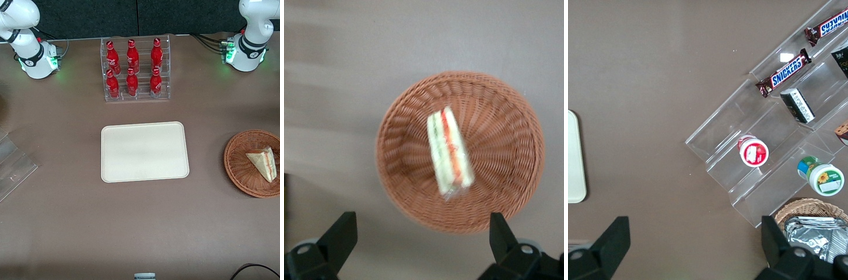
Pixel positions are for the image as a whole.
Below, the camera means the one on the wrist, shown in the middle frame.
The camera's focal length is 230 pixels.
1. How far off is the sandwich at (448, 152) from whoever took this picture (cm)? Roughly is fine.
Depth: 34 centimetres.
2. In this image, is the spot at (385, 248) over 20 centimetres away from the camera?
Yes.
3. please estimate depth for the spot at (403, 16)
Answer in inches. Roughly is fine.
Estimated at 16 inches.
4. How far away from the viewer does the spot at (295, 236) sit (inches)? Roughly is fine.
Estimated at 21 inches.
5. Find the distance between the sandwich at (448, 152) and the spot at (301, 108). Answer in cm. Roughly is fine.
About 32 centimetres apart.
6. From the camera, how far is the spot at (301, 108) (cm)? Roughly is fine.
It's 47 centimetres away.
